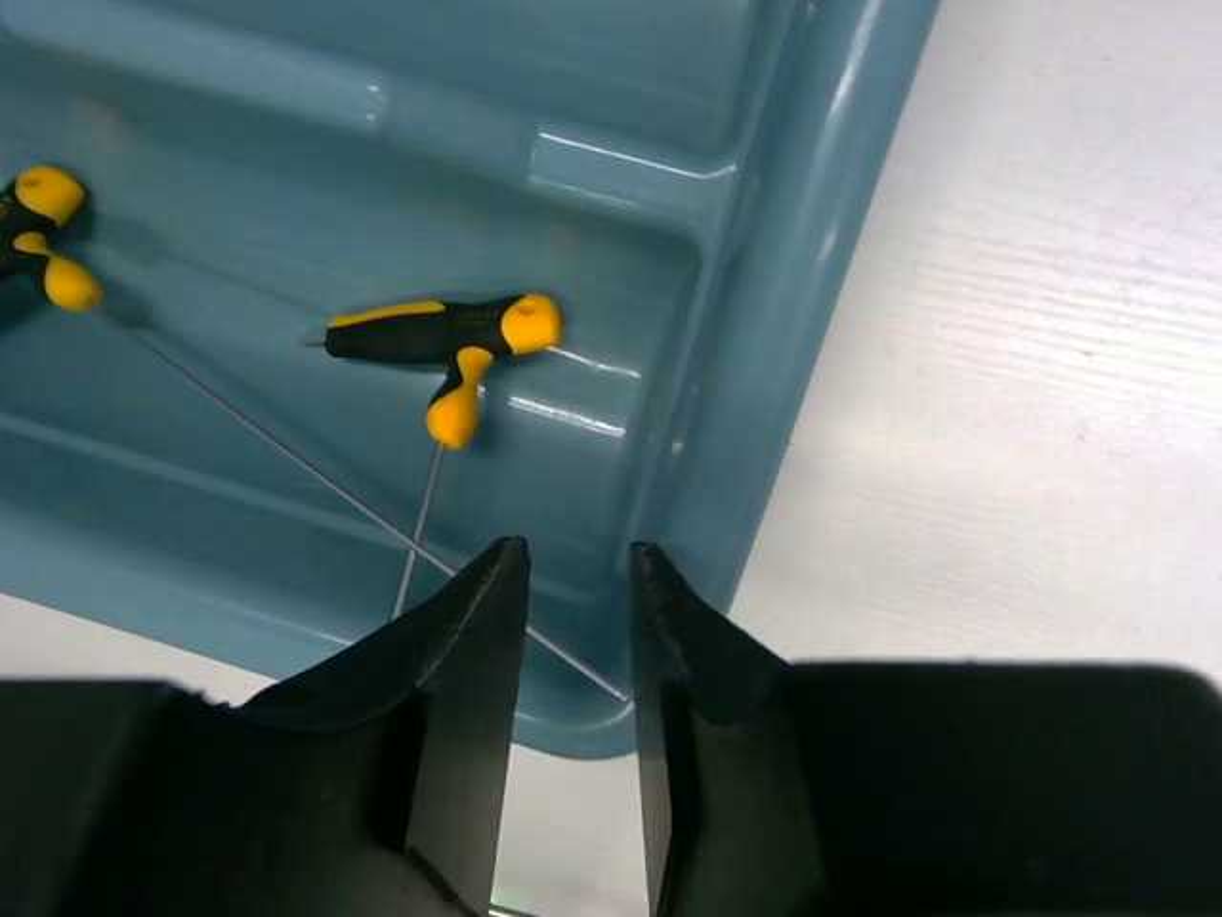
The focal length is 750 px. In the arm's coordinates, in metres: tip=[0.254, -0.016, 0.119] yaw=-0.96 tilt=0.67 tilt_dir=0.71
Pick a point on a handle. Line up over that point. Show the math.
Handle: pixel (44, 195)
Spot straight below the gripper: (611, 461)
Error right in the picture ≈ -0.179 m
Error up in the picture ≈ 0.083 m
Picture right, in the arm's axes = (cos(yaw), sin(yaw)) = (cos(-0.96), sin(-0.96)) = (0.574, -0.819)
Picture up, in the arm's axes = (-sin(yaw), cos(yaw)) = (0.819, 0.574)
Move = error right × picture right + error up × picture up = -0.179 × (0.574, -0.819) + 0.083 × (0.819, 0.574) = (-0.035, 0.194) m
New position = tip + move = (0.254, -0.016) + (-0.035, 0.194) = (0.219, 0.178) m
Distance to move = √((-0.035)² + 0.194²) = 0.197 m
Lined up before the move (within 0.02 m)? 0.197 ≥ 0.02, so no
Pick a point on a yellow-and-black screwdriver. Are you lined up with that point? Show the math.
Yellow-and-black screwdriver: pixel (464, 339)
Spot straight below the gripper: (611, 461)
Error right in the picture ≈ -0.044 m
Error up in the picture ≈ 0.038 m
Picture right, in the arm's axes = (cos(yaw), sin(yaw)) = (cos(-0.96), sin(-0.96)) = (0.574, -0.819)
Picture up, in the arm's axes = (-sin(yaw), cos(yaw)) = (0.819, 0.574)
Move = error right × picture right + error up × picture up = -0.044 × (0.574, -0.819) + 0.038 × (0.819, 0.574) = (0.006, 0.058) m
New position = tip + move = (0.254, -0.016) + (0.006, 0.058) = (0.260, 0.042) m
Distance to move = √(0.006² + 0.058²) = 0.058 m
Lined up (within 0.02 m)? 0.058 ≥ 0.02, so no
